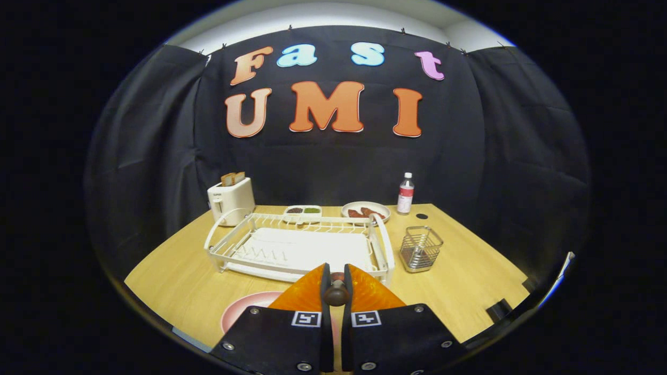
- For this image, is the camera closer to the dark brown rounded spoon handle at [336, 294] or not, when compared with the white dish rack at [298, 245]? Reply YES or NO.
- YES
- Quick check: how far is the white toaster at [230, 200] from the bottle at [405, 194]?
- 64.5 centimeters
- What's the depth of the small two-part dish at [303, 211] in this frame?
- 69.2 centimeters
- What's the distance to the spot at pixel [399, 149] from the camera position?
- 79.0 centimeters
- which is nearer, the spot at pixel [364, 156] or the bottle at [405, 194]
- the bottle at [405, 194]
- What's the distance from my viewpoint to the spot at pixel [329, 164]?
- 81.4 centimeters
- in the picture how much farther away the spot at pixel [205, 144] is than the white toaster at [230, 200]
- 25.6 centimeters
